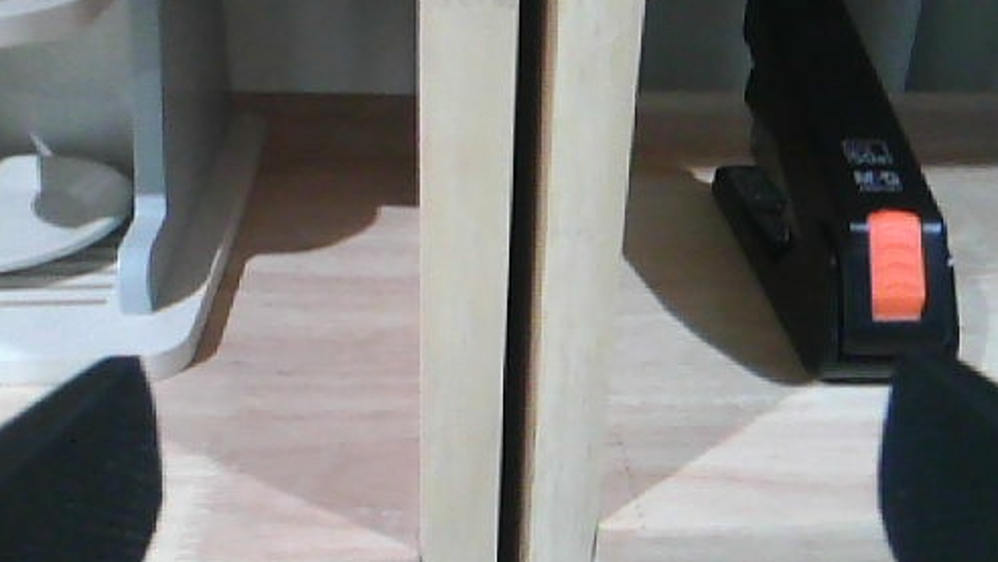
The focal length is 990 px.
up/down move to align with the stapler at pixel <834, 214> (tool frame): 6 centimeters down
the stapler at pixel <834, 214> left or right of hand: right
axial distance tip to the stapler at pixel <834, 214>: 19 centimeters
